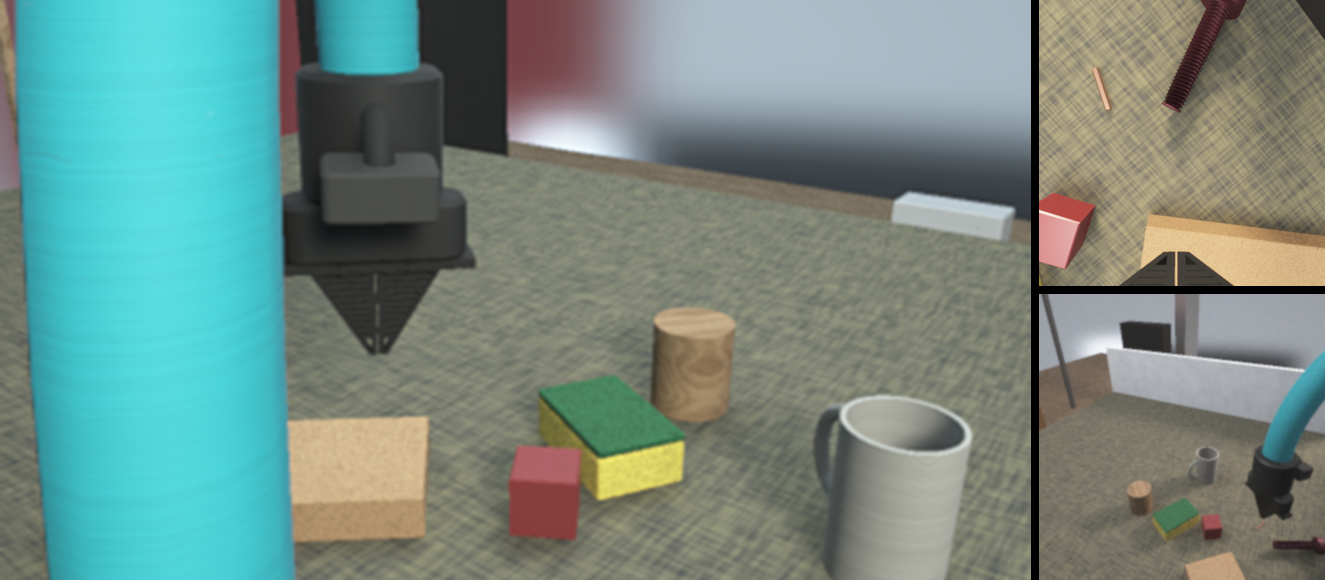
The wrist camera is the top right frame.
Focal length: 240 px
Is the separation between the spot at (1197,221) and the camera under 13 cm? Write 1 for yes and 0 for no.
0

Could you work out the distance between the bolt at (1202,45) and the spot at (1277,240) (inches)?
7.4 in

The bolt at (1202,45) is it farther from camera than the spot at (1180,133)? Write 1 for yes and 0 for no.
0

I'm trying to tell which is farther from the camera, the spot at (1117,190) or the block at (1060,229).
the spot at (1117,190)

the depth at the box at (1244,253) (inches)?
8.6 in

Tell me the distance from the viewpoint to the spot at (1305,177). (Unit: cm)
24.6 cm

